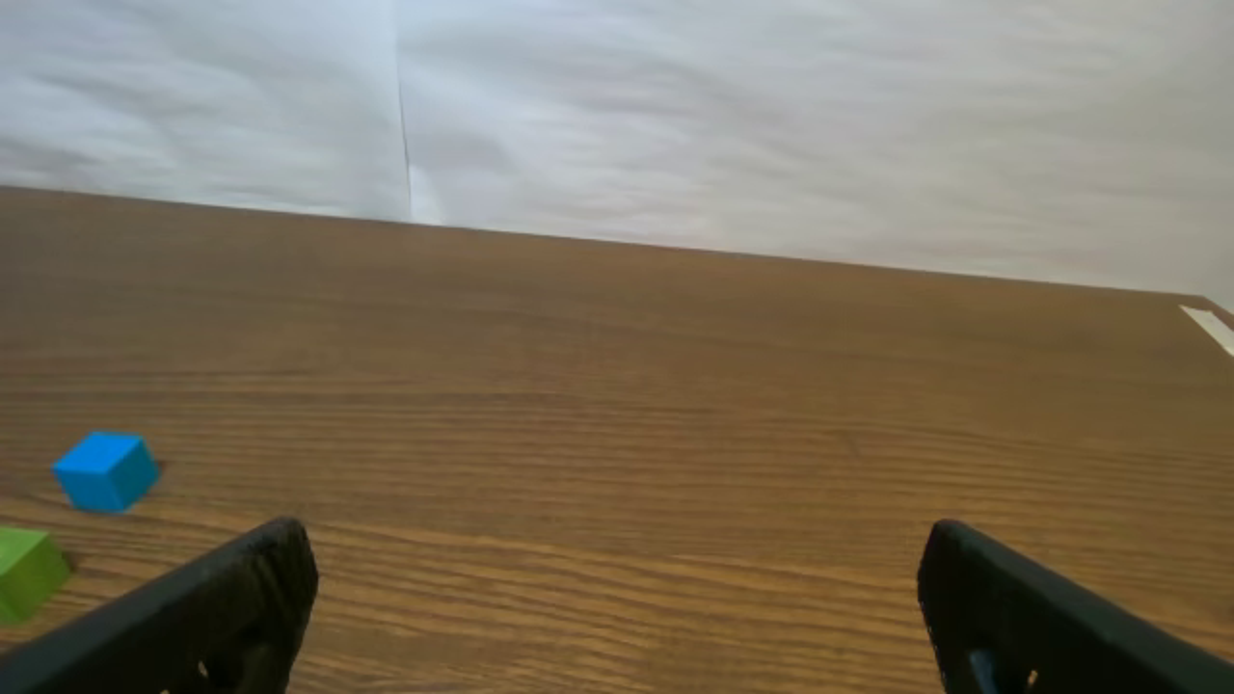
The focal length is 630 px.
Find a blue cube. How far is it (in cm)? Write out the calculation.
Position in the image: (103, 473)
Endpoints: (82, 439), (133, 504)
Size in pixels = sqrt((133 - 82)^2 + (504 - 439)^2) = 83 px
Real size ≈ 4.1 cm
Depth = focal length * real size / size in pixels = 630 * 4.1 / 83 = 31.1 cm
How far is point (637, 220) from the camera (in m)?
0.613
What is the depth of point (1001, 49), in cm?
50.8
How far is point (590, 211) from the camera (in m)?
0.611
